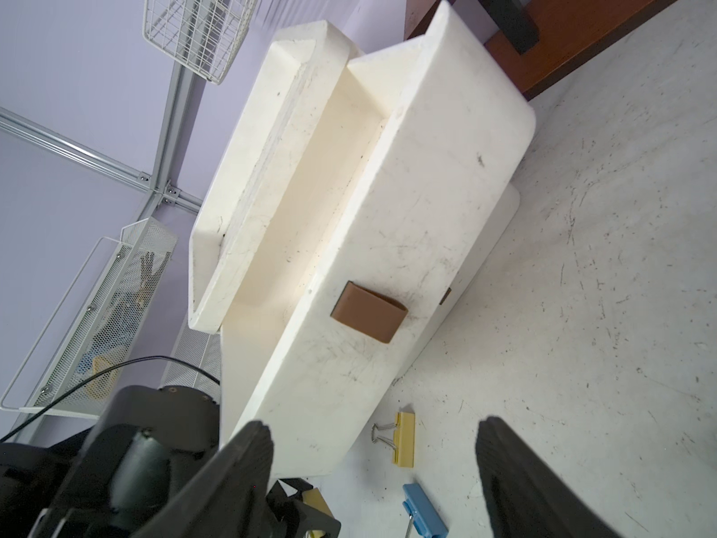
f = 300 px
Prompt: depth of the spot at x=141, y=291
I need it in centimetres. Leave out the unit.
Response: 60

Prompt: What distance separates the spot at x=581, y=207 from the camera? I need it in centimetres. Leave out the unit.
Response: 28

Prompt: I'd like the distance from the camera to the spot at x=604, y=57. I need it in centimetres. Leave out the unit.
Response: 31

